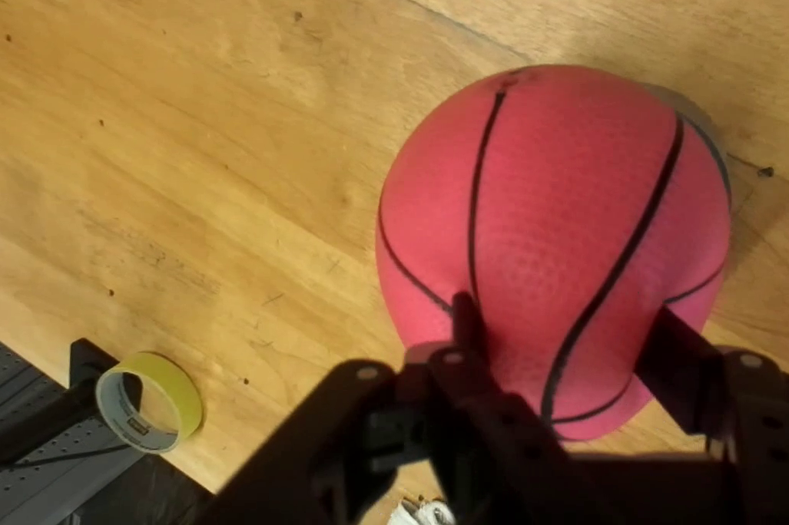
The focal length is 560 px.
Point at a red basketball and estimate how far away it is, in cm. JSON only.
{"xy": [554, 211], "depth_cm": 14.3}
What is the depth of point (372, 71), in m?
0.303
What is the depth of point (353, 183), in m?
0.333
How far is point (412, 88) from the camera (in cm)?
29.9
